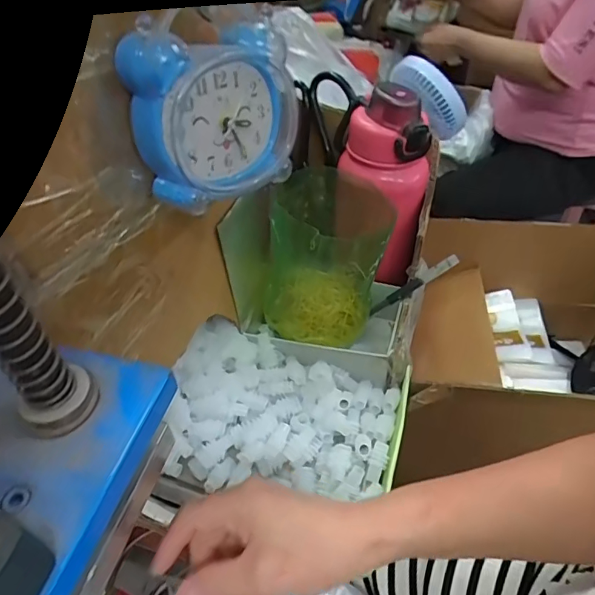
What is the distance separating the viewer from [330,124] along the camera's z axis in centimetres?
54.4

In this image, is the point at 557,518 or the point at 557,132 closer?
the point at 557,518

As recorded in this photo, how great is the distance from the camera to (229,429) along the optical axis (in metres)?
0.42

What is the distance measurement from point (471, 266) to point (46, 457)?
43.47 inches

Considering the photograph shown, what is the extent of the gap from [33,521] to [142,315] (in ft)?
0.56

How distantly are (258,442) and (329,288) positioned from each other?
0.562 feet

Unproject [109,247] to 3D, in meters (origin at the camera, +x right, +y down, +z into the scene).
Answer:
(-0.111, -0.030, 0.282)

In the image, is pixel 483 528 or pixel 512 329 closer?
pixel 483 528

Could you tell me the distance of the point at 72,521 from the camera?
17.2cm

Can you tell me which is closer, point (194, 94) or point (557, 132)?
point (194, 94)

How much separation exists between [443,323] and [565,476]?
70.7 centimetres

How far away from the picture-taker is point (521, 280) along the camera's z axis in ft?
3.90

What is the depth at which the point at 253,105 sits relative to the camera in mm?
294

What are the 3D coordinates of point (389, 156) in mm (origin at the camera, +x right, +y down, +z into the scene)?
(82, -126, 426)

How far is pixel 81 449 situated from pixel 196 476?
0.23 m

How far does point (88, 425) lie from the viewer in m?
0.20

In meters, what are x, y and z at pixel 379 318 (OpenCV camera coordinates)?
(0.092, 0.023, 0.531)

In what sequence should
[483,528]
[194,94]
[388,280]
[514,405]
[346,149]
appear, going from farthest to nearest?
[514,405] → [388,280] → [346,149] → [483,528] → [194,94]

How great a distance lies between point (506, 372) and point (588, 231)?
1.162 feet

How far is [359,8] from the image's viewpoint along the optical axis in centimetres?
108.0

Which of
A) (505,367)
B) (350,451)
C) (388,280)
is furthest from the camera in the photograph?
(505,367)

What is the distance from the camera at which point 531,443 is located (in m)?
0.76

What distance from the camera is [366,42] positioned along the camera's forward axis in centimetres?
119.5
